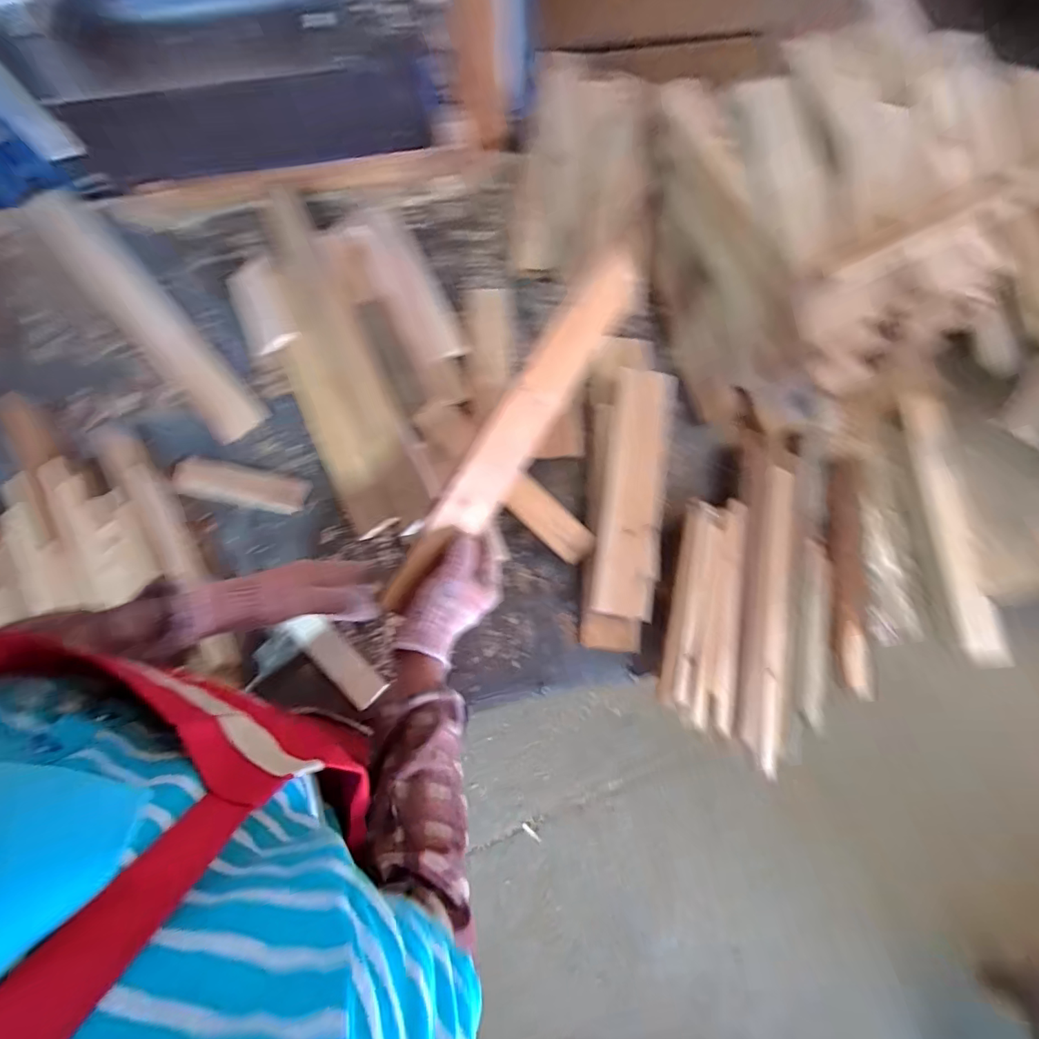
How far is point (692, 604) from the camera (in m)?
0.667
